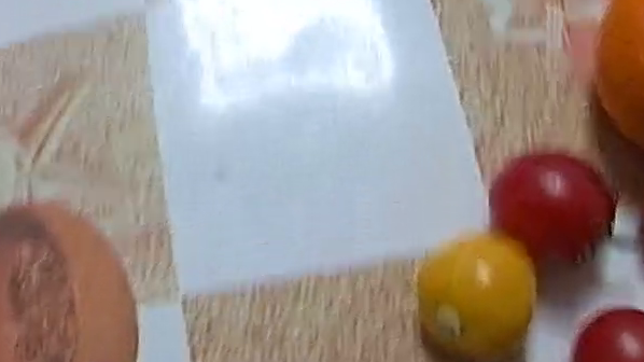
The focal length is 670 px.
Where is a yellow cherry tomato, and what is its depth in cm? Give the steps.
Pixel: (478, 283)
Edges: (476, 234), (476, 359)
Apparent size = 359 − 234 = 125 px
Physical size ≈ 2.2 cm
Depth = focal length × physical size / apparent size = 670 × 2.2 / 125 = 11.8 cm
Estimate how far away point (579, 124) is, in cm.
13.6
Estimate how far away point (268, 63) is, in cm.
14.0
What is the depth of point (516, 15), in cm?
14.3
